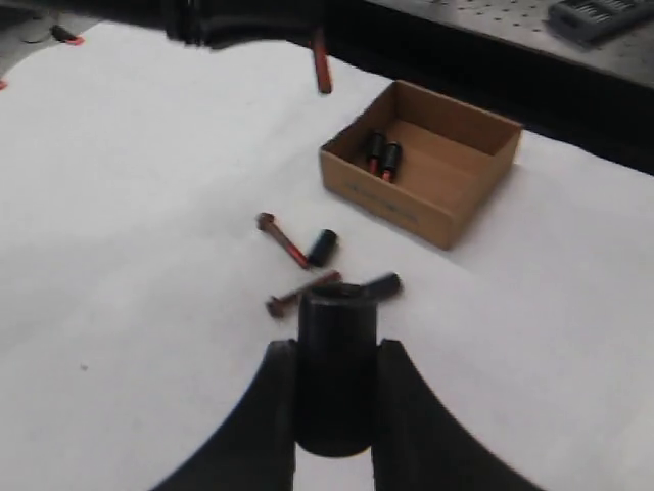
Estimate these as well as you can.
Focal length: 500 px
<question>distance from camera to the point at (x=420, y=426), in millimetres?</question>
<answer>81 mm</answer>
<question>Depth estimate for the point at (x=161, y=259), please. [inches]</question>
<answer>18.8 in</answer>
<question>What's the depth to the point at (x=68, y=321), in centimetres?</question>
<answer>44.0 cm</answer>
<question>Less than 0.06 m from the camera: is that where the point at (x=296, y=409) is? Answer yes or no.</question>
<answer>No</answer>
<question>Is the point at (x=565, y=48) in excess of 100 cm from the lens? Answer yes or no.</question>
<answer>No</answer>
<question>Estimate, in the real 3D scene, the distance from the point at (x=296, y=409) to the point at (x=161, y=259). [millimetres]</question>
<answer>404 mm</answer>
